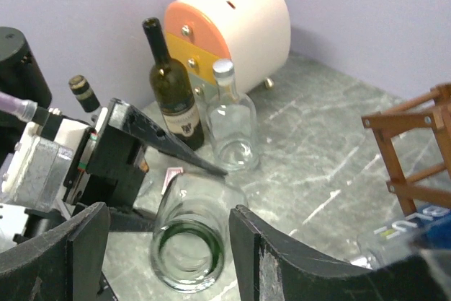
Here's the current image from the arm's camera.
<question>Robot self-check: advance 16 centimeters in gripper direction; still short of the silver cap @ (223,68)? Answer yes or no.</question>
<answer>yes</answer>
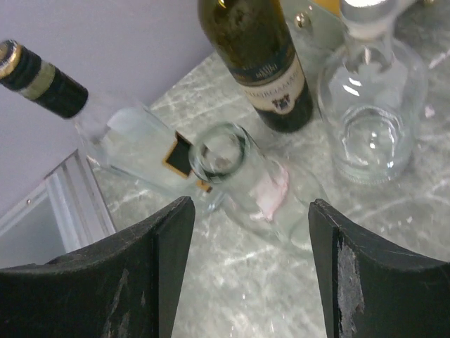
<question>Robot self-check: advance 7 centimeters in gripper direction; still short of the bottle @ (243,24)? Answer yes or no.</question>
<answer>yes</answer>
